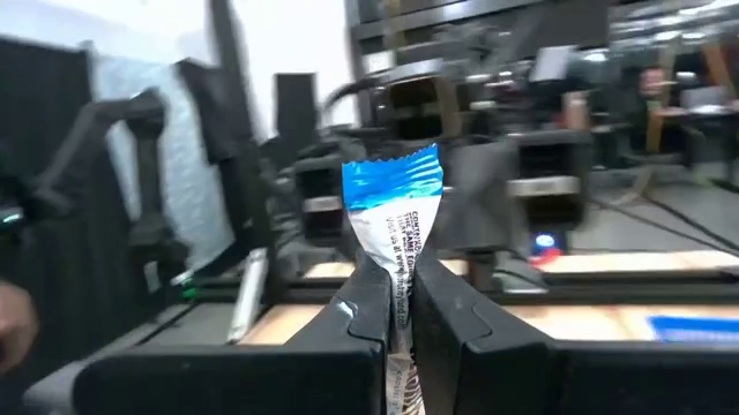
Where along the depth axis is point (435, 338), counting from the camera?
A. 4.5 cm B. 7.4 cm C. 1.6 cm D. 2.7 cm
B.
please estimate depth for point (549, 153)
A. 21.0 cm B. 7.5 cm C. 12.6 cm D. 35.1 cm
A.
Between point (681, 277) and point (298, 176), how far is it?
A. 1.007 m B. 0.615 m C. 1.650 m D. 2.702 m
B.
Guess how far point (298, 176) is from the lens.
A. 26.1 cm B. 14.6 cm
A.
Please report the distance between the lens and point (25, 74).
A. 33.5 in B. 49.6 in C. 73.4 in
C.
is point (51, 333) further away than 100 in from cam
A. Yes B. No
B.
